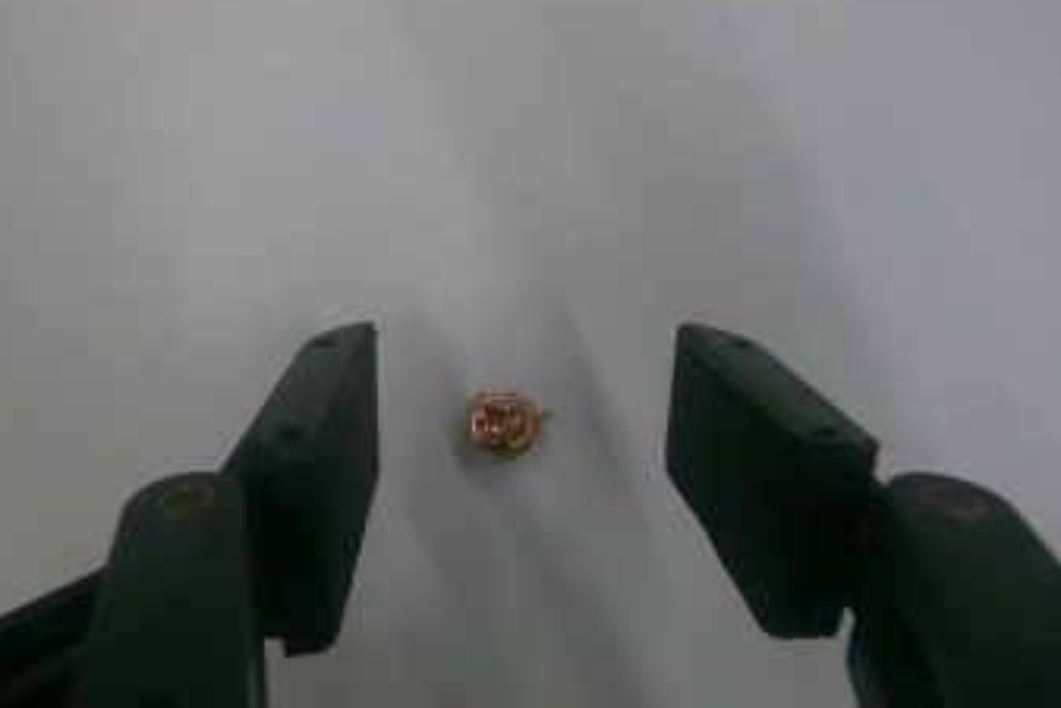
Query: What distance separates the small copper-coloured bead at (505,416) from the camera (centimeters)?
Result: 12.3
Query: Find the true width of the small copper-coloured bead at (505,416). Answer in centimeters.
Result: 1.2
